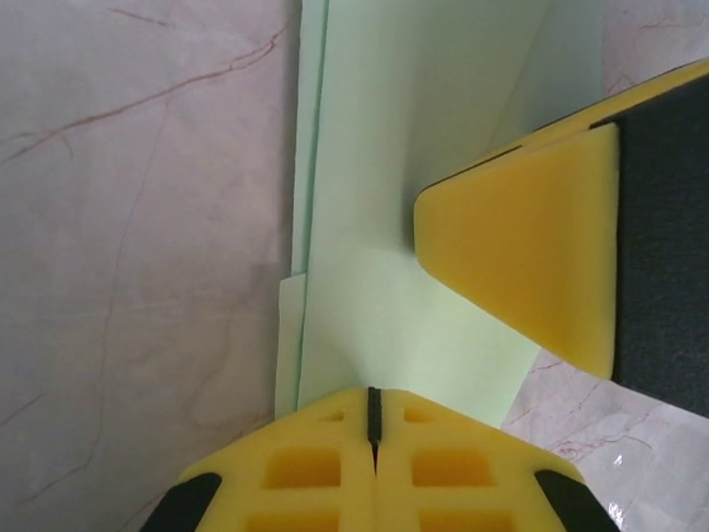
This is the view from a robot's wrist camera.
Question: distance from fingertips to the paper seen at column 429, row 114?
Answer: 5.9 centimeters

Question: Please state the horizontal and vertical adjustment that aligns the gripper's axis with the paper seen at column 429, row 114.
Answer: right 1.1 centimeters, up 5.0 centimeters

